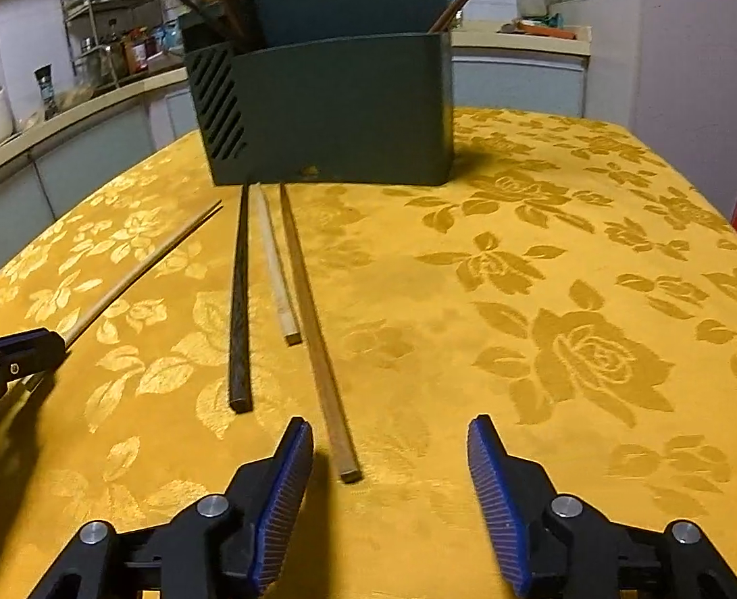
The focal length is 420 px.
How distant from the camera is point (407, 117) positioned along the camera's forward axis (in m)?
0.268

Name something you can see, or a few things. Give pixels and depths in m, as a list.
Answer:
- yellow rose-patterned cloth (563, 356): 0.151 m
- holder (339, 113): 0.280 m

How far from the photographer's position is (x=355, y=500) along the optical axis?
115mm

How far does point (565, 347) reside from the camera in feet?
0.509

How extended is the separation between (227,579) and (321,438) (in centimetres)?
7.6

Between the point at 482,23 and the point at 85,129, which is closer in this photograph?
the point at 85,129

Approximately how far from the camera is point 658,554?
56 millimetres

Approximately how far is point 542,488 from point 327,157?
28.2 centimetres

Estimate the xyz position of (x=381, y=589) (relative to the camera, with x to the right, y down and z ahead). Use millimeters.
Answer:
(3, 77, 91)

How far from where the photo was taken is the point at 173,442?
0.447ft

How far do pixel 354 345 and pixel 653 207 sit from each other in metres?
0.253

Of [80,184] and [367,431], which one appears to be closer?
[367,431]

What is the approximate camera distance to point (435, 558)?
0.097m

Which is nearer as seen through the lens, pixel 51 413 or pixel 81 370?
pixel 51 413

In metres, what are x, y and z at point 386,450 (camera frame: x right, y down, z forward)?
(0.005, 0.049, 0.128)

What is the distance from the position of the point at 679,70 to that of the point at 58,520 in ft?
3.082

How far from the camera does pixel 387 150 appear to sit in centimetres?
28.9

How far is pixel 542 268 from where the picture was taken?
0.202 m
